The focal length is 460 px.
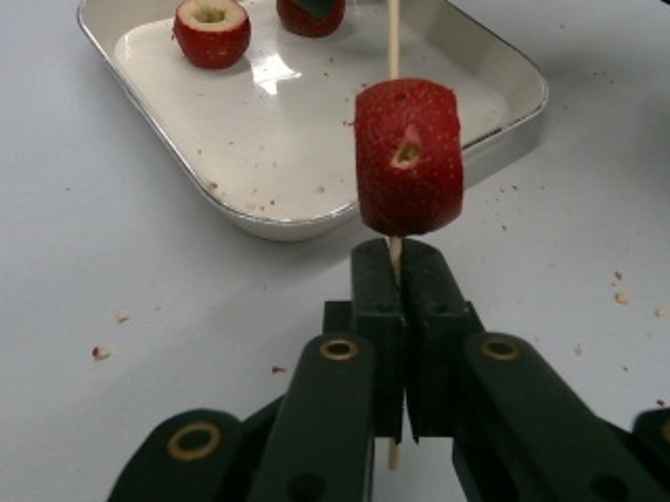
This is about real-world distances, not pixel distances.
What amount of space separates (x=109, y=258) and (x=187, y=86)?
0.265 ft

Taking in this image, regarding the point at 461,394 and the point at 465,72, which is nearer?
the point at 461,394

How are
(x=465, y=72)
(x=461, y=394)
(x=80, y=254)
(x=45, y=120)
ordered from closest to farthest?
1. (x=461, y=394)
2. (x=80, y=254)
3. (x=45, y=120)
4. (x=465, y=72)

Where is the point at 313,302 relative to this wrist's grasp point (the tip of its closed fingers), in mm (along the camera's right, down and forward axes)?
(-19, 8, 23)

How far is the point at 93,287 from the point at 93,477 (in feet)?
0.169

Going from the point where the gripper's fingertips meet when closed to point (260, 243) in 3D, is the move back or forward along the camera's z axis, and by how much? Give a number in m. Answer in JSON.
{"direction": "forward", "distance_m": 0.033}

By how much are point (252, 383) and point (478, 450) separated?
0.071 m

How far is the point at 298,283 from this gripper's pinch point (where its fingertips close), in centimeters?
3.5

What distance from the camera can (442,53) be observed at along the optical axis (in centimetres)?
21.6

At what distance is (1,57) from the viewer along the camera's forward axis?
0.602ft

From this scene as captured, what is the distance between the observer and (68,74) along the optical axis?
183 mm

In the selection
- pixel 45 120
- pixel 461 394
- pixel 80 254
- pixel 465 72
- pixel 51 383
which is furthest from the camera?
pixel 465 72

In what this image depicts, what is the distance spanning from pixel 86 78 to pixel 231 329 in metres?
0.127

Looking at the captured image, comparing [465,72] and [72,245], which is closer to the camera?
[72,245]

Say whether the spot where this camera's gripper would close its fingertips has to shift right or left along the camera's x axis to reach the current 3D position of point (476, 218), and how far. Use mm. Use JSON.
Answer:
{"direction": "right", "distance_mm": 38}

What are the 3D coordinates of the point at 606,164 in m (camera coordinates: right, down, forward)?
(0.115, -0.037, 0.188)

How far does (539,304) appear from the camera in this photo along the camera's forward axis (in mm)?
144

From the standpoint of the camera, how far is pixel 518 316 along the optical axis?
140 millimetres

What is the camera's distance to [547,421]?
51 mm

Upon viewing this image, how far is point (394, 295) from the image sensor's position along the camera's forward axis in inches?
3.09

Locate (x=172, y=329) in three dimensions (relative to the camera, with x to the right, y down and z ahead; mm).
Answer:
(-45, 22, 127)

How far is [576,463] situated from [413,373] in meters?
0.033

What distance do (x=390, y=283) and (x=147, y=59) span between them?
16.3 cm

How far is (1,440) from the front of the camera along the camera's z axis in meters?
0.107

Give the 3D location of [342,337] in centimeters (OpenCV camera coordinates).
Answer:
(0.1, 1.4, 7.1)

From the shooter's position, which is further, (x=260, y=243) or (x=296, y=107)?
(x=296, y=107)

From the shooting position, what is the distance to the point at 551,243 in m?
0.159
